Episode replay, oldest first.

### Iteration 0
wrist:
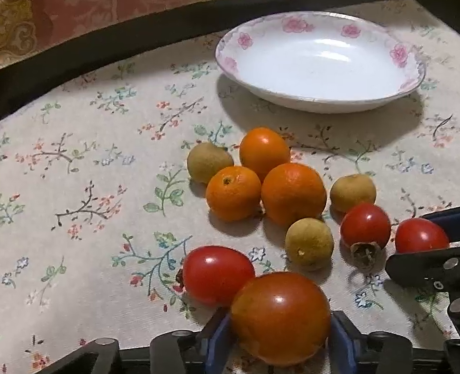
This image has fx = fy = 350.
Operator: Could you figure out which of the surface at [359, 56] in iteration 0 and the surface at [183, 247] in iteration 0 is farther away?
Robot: the surface at [359, 56] in iteration 0

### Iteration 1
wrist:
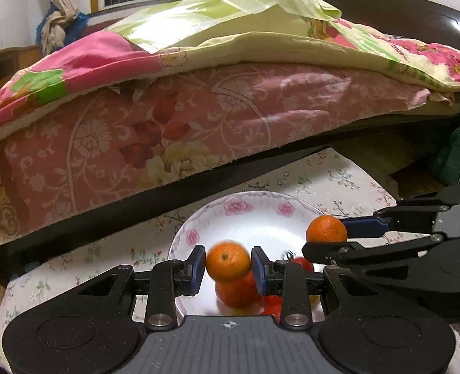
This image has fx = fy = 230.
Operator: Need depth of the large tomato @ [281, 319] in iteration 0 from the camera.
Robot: approximately 12.5 cm
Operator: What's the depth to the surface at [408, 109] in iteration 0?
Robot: approximately 27.4 cm
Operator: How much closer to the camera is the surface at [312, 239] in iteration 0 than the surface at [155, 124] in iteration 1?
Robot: 5.8 cm
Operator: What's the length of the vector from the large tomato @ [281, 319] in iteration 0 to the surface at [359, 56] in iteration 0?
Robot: approximately 29.1 cm
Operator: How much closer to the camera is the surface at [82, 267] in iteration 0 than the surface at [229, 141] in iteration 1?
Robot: 7.9 cm
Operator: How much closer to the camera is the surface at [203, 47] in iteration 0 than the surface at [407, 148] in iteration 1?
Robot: 16.2 cm
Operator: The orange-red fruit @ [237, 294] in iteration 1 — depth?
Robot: approximately 17.4 cm
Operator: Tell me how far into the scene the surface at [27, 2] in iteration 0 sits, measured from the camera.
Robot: approximately 29.7 cm
